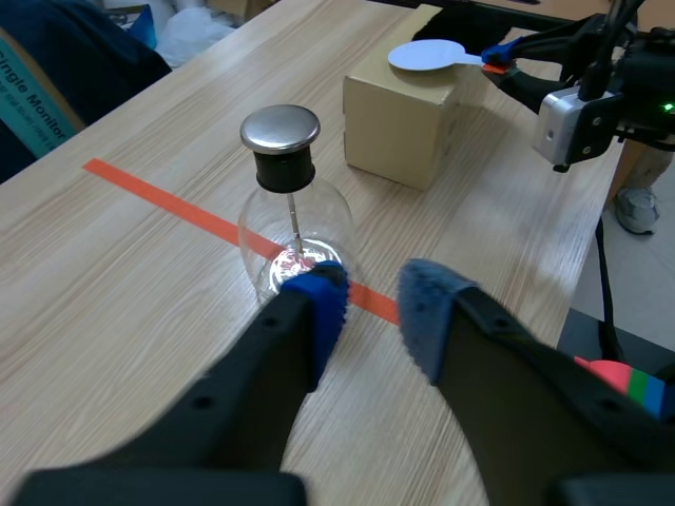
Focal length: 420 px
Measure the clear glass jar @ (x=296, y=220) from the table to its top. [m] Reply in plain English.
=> The clear glass jar @ (x=296, y=220) stands 0.154 metres high.
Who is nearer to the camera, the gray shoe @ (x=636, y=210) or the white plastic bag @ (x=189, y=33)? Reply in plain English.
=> The gray shoe @ (x=636, y=210) and the white plastic bag @ (x=189, y=33) differ in depth, and the closer of them is the gray shoe.
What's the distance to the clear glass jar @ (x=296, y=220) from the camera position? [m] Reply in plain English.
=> The clear glass jar @ (x=296, y=220) has a depth from the camera of 0.293 metres.
